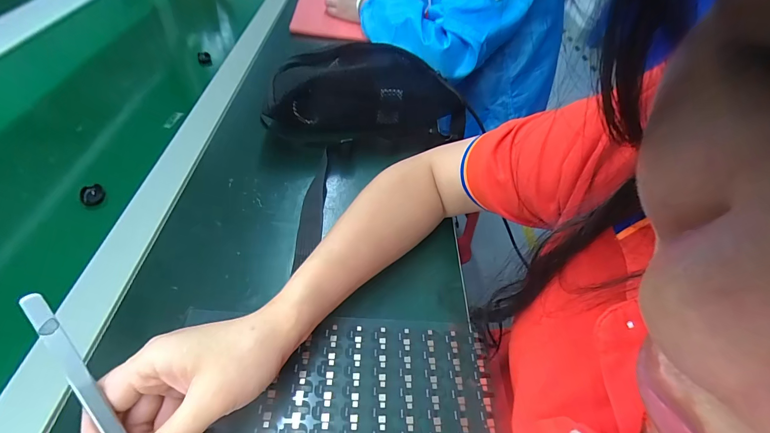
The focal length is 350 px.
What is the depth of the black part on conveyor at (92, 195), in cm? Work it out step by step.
Edges: (79, 195), (106, 195)
Real size ≈ 2.9 cm
Size in pixels = 106 − 79 = 27 px
Distance from the camera = focal length × real size / size in pixels = 350 × 2.9 / 27 = 37.6 cm
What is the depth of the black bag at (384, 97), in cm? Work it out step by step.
Edges: (261, 118), (477, 115)
Real size ≈ 29.6 cm
Size in pixels = √((477 − 261)² + (118 − 115)²) = 216 px
Distance from the camera = focal length × real size / size in pixels = 350 × 29.6 / 216 = 48.0 cm
